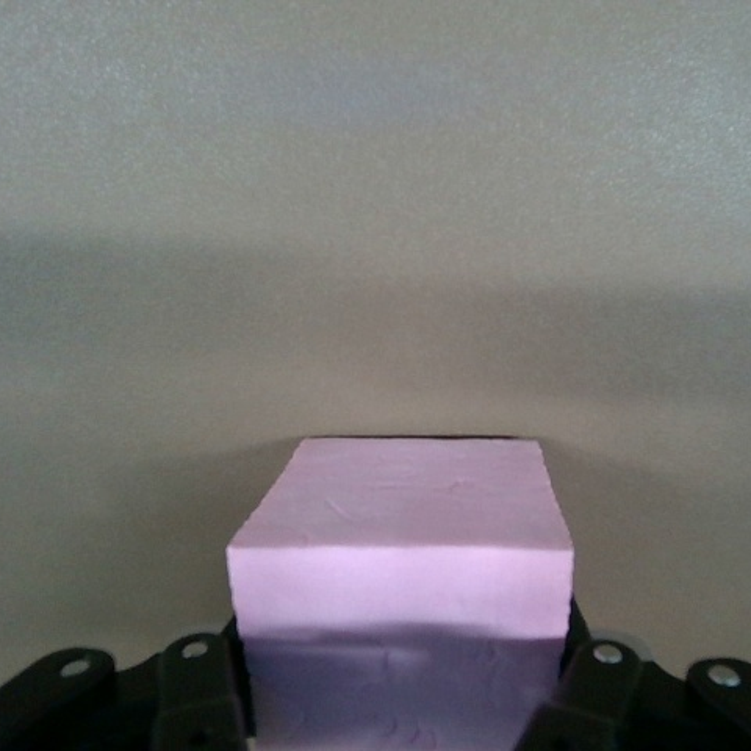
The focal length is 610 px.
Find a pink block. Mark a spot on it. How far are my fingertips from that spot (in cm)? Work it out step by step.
Where the fingertips would meet: at (417, 611), depth ≈ 16.4 cm
Pink block: at (399, 570), depth ≈ 11.0 cm
Ahead = object depth − fingertip depth = 11.0 − 16.4 = -5.4 cm
Right of the fingertips ≈ 0.0 cm
Down from the fingertips ≈ -2.8 cm
Distance = √(ahead² + right² + down²) = √((-5.4)² + 0.0² + (-2.8)²) = 6.1 cm
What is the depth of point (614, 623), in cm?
19.0
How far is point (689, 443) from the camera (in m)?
0.17
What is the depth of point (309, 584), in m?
0.11
